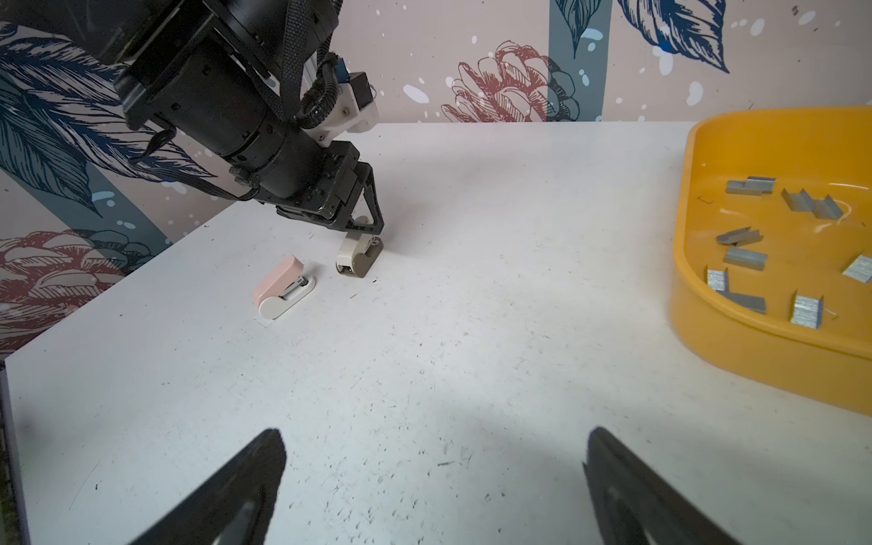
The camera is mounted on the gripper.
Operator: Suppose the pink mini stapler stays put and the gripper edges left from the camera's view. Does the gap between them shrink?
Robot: yes
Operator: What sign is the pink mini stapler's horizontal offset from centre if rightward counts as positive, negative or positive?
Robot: negative
